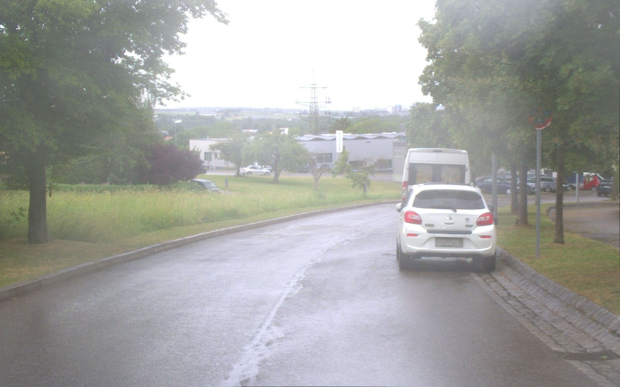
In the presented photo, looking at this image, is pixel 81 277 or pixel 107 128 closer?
pixel 81 277

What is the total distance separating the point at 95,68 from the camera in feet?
60.8

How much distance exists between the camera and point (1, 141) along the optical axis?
20.4 m

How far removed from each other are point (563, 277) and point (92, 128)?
9.74m

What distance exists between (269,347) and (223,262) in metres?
10.1

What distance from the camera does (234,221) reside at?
1340 inches

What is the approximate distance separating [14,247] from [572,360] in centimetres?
1270

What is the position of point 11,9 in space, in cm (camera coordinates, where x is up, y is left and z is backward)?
(257, 426, -1589)

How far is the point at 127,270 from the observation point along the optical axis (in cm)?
1812

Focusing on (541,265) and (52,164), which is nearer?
(541,265)

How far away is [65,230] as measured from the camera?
2244cm

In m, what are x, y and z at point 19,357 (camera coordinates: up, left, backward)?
(-1.43, 2.47, -9.47)

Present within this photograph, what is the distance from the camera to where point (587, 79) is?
11680 millimetres

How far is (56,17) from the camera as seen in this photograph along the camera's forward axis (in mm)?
17235

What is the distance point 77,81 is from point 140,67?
6404 millimetres

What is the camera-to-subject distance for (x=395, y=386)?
8.27 m

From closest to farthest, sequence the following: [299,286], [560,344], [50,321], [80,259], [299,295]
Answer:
1. [560,344]
2. [50,321]
3. [299,295]
4. [299,286]
5. [80,259]

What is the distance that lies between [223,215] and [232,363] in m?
24.6

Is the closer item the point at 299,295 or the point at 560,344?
the point at 560,344

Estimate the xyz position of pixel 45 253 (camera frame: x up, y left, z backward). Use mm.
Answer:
(-1105, 4542, -19127)

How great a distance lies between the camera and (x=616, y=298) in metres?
12.2

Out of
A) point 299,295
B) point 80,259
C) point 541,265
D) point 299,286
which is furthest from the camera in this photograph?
point 80,259

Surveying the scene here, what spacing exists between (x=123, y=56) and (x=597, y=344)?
13.3m
